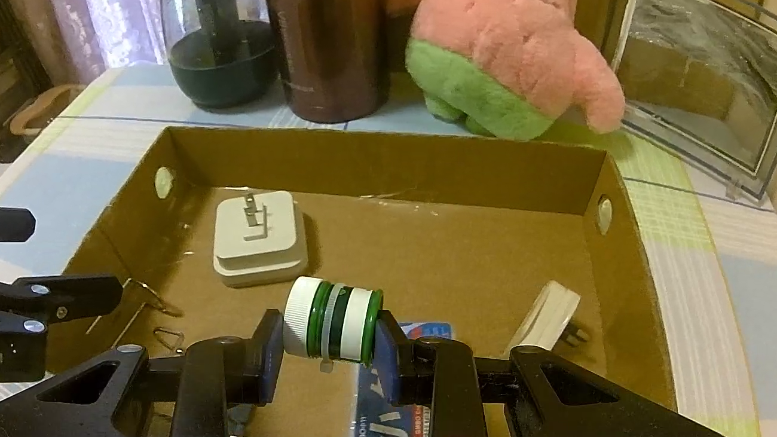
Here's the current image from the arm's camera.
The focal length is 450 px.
The white charger @ x=260, y=229 is how far from the camera? No need to be exact. Spell it out.
Two hundred eighty-nine millimetres

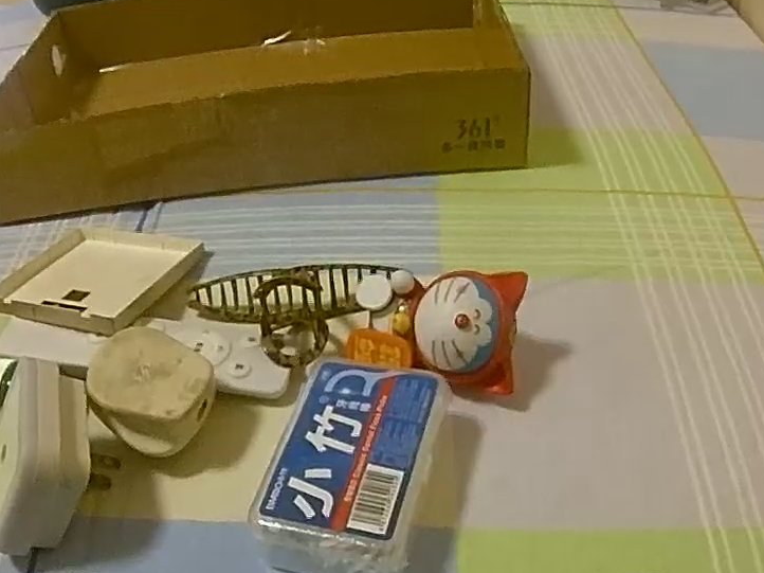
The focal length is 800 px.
The blue label @ x=350, y=448 is how far from the camera? No need to be exact. Spell it out.
Two hundred eighty-five millimetres

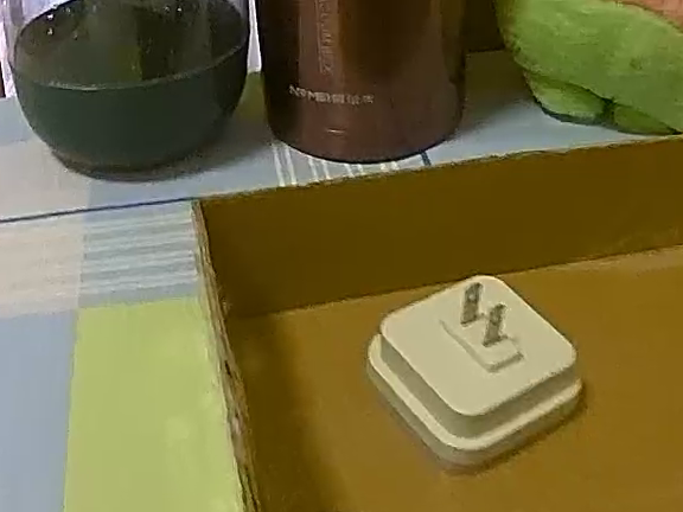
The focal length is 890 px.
The white plug adapter @ x=477, y=375 is how far from the camera? No need to be exact. Spell it out.
Three hundred three millimetres

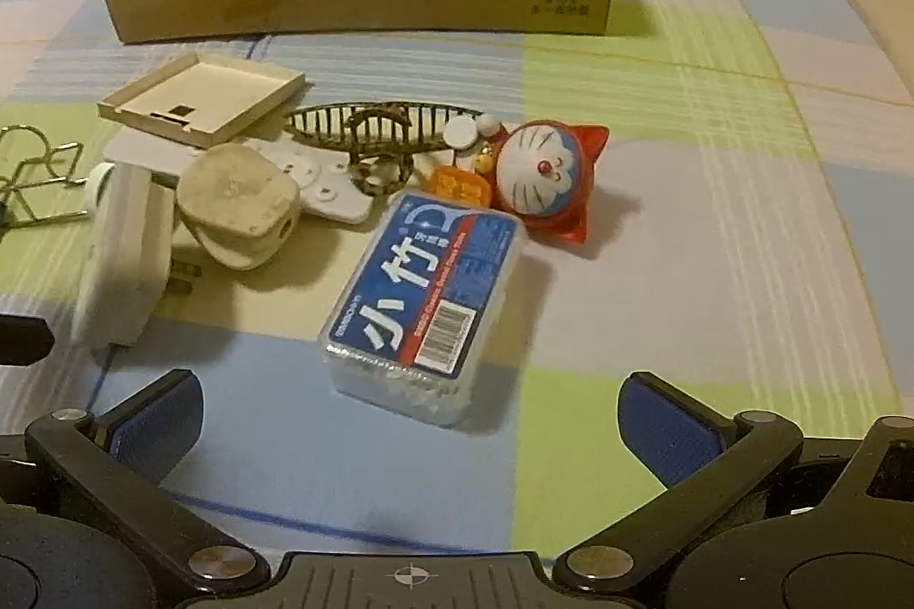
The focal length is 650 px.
The blue label @ x=423, y=288 is how far from the camera? No need to be exact. Spell it out.
Two hundred thirty-one millimetres

